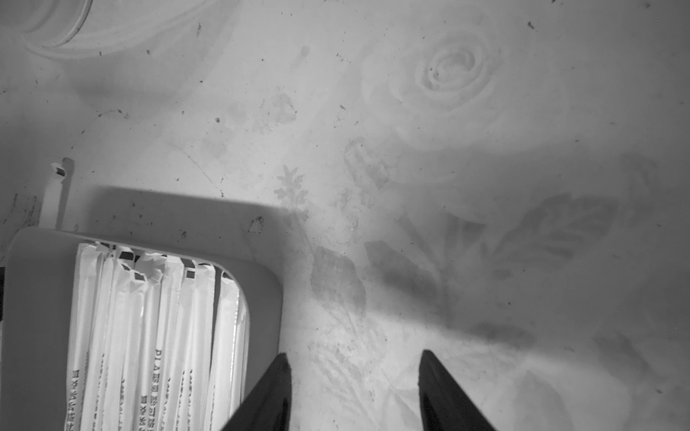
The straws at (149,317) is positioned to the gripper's left.
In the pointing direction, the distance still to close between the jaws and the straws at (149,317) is 6.1 cm.
